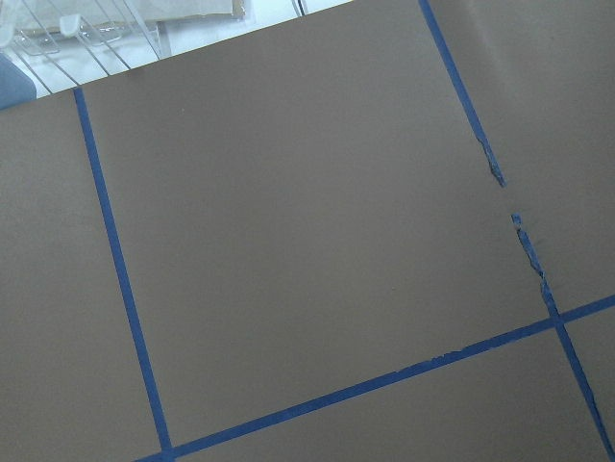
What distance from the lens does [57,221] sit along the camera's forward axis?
476 mm

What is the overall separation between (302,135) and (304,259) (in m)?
0.136

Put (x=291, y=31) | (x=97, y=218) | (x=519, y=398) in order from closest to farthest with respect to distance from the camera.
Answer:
1. (x=519, y=398)
2. (x=97, y=218)
3. (x=291, y=31)

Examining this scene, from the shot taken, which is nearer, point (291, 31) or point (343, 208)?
point (343, 208)

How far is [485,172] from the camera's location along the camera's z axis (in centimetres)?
47.4

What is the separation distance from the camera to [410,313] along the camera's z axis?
1.478 feet

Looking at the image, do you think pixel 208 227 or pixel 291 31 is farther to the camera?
pixel 291 31

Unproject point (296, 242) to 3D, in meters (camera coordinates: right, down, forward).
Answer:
(-0.012, 0.009, 0.466)

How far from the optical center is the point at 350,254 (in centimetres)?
46.2

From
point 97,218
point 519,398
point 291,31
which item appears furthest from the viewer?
point 291,31

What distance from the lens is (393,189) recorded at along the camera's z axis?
47.3cm

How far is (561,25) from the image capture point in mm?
501

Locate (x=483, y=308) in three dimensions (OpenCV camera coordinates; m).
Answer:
(0.177, 0.075, 0.450)

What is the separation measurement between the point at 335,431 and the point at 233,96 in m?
0.366

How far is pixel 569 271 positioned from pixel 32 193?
0.570 m

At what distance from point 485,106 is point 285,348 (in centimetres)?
33.5

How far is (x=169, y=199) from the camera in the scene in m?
0.477

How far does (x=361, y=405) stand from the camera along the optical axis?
0.437m

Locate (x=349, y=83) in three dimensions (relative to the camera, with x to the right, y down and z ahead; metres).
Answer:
(0.046, -0.166, 0.495)

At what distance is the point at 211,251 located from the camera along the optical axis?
0.466m

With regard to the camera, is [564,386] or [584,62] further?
[584,62]

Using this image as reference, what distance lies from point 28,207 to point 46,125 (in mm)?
94

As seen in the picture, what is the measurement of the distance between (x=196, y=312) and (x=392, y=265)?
20.6 centimetres
